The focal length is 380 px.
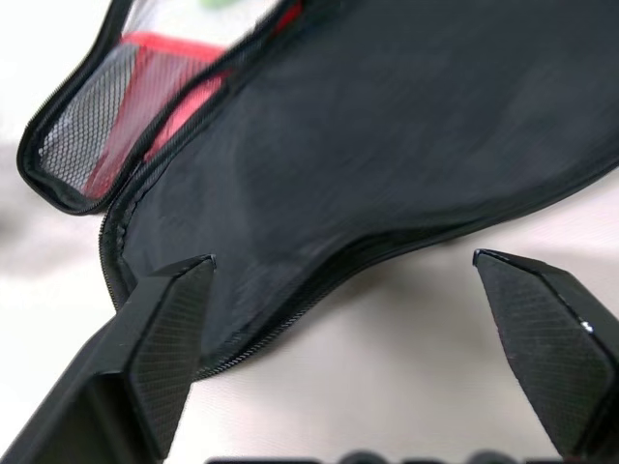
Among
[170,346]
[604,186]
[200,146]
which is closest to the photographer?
[170,346]

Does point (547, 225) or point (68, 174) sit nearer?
point (547, 225)

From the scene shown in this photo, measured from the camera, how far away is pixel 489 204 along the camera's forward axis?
0.423 feet

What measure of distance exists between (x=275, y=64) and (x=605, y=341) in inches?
7.29

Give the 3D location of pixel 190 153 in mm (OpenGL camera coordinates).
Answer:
(-59, 41, -197)

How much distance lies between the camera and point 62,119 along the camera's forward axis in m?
0.245

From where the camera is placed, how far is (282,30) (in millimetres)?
205

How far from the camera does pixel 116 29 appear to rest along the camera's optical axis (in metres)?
0.272

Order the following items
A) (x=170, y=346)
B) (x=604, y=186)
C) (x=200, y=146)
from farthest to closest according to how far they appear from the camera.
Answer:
(x=200, y=146), (x=604, y=186), (x=170, y=346)

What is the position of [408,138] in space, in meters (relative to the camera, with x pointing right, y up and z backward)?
(0.039, 0.035, -0.144)

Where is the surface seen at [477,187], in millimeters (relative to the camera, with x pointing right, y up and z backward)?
(61, 16, -133)

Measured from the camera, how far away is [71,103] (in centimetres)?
24.8

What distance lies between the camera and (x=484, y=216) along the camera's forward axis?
128mm

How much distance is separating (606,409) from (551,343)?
0.046ft

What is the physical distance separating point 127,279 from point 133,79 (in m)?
0.138

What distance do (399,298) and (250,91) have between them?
13.1 cm

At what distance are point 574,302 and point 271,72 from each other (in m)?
0.174

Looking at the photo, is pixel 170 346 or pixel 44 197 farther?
pixel 44 197

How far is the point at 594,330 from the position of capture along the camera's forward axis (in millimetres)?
64

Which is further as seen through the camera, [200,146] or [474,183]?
[200,146]

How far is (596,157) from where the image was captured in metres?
0.128

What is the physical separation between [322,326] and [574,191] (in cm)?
9.9

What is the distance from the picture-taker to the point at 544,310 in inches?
2.96
